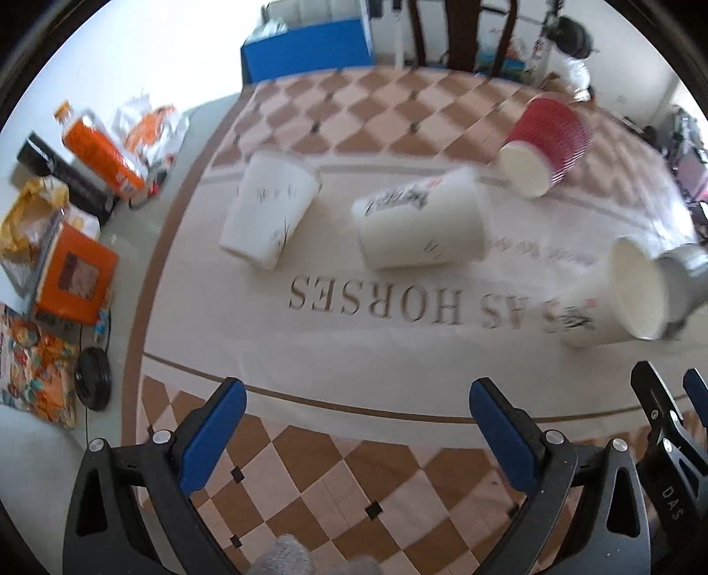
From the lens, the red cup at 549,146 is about 174 millimeters away.
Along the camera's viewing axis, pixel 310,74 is 350 millimeters out.
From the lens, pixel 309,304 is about 227 millimeters away.
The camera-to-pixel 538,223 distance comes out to 220 millimeters.
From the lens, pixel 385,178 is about 255 millimeters away.
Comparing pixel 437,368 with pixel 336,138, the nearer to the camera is pixel 437,368.
